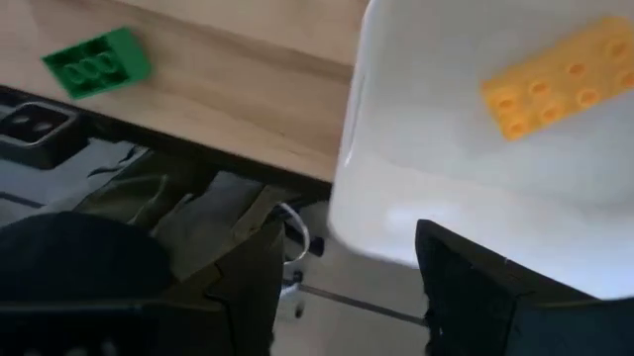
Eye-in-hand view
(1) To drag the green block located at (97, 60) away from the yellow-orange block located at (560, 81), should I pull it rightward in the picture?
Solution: No
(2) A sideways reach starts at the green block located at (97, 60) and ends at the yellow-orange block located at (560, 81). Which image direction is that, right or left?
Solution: Right
